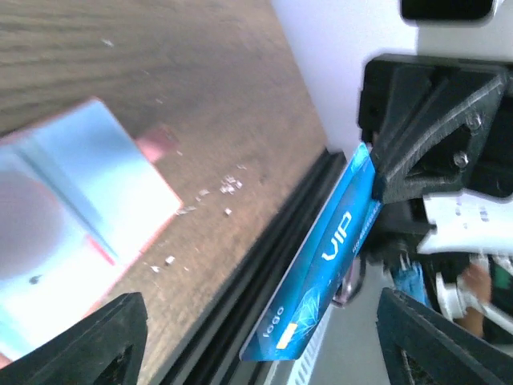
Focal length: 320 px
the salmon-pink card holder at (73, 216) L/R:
Left
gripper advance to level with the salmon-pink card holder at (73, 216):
0.089m
